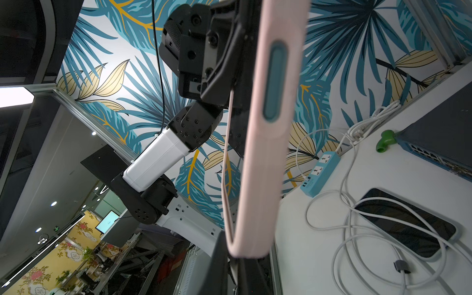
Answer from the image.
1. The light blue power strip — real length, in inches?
6.5 inches or so.
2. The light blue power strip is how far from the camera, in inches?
It's 21.0 inches away.
